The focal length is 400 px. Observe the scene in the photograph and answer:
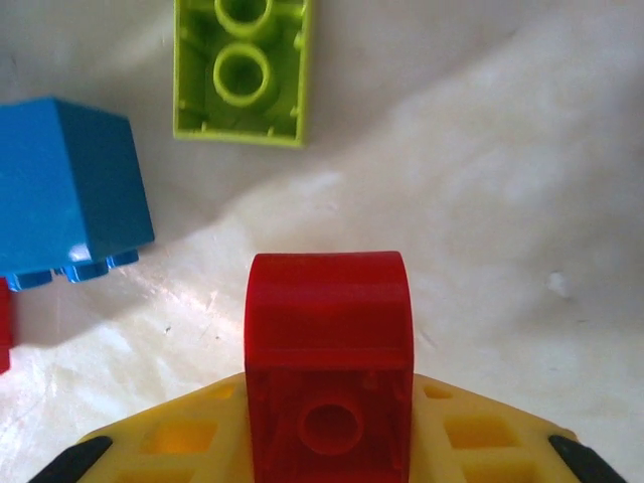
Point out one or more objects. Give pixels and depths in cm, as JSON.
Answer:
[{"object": "red brick", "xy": [329, 362], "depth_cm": 7.8}, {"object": "lime brick", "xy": [242, 69], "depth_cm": 9.9}, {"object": "blue brick", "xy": [70, 185], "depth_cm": 9.1}]

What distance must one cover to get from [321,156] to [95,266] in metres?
0.068

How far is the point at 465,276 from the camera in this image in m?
0.120

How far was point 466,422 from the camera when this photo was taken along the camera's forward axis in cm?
7.0

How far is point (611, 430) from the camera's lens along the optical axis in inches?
4.97

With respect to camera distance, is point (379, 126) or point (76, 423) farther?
point (76, 423)

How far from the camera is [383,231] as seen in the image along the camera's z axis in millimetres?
120

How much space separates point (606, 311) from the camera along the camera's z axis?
12.0 centimetres

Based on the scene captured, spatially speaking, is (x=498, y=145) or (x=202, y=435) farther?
(x=498, y=145)

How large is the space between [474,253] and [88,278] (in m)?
0.107

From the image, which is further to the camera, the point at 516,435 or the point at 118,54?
the point at 118,54

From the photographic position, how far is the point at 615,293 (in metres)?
0.119

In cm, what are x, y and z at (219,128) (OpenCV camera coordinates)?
(-2.8, -3.2, 10.8)

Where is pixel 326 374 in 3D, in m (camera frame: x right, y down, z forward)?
(0.001, 0.026, 0.081)

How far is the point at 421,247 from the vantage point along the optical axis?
12.0 cm

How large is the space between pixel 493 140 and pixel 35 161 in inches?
4.66

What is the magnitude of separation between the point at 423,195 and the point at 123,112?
9.3cm

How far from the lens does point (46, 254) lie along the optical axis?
0.094 meters
